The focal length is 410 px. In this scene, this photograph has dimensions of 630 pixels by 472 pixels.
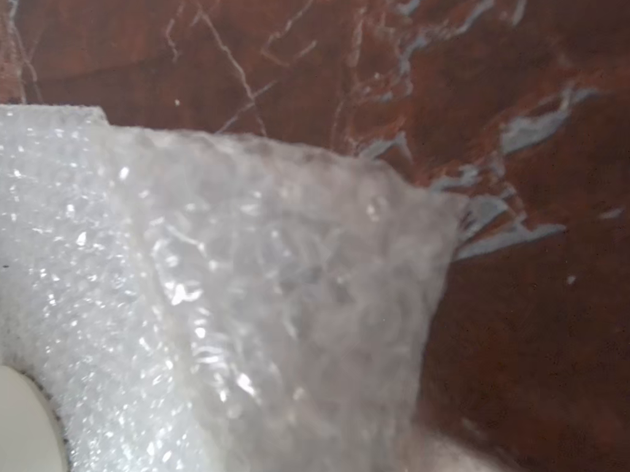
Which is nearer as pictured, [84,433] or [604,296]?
[604,296]

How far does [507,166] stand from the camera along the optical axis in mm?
99

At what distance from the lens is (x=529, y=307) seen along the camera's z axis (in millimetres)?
100

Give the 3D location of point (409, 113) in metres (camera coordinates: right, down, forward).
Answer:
(0.023, -0.028, 0.108)

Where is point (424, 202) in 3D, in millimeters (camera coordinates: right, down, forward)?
(26, -7, 108)

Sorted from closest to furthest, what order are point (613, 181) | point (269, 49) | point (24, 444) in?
point (613, 181) → point (269, 49) → point (24, 444)

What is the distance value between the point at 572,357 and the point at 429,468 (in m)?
0.045

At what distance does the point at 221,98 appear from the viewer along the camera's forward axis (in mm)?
133

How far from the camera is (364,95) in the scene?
0.368ft

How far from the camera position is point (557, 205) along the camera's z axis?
9.6cm

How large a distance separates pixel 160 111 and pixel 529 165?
11.5 cm

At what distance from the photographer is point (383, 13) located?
10.8 centimetres

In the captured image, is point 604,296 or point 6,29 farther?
point 6,29

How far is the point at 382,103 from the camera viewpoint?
11.0cm

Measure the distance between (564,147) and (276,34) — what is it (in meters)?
0.078

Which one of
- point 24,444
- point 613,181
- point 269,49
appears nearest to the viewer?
point 613,181

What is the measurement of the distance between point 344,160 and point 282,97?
0.026m

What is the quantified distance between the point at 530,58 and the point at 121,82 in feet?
0.435

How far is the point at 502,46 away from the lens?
0.098 meters

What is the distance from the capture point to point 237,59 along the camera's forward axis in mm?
128

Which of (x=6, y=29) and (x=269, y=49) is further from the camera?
(x=6, y=29)

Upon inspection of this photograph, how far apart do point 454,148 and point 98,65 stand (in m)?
0.136

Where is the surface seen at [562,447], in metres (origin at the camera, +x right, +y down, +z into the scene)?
(0.056, 0.045, 0.099)
